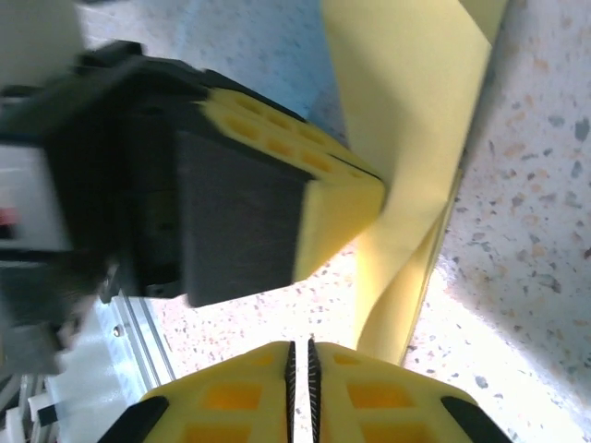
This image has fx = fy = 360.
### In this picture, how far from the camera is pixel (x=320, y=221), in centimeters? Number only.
10

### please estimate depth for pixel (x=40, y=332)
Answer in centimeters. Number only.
8

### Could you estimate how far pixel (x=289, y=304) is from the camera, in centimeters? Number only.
17

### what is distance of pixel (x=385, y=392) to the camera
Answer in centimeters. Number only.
7

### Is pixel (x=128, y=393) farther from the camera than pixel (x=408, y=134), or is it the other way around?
pixel (x=128, y=393)

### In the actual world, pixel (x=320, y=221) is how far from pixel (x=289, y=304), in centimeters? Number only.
8

